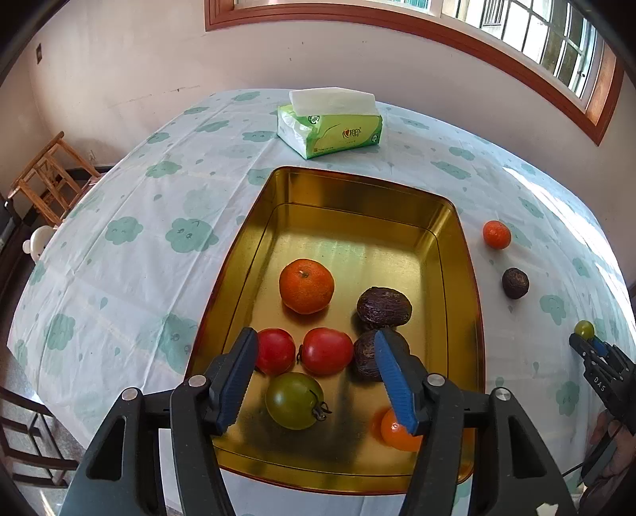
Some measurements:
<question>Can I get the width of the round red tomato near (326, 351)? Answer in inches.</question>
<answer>around 1.4in</answer>
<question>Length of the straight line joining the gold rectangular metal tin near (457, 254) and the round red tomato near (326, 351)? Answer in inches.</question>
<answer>around 5.4in</answer>
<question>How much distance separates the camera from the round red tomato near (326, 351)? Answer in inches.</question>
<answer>around 5.8in</answer>
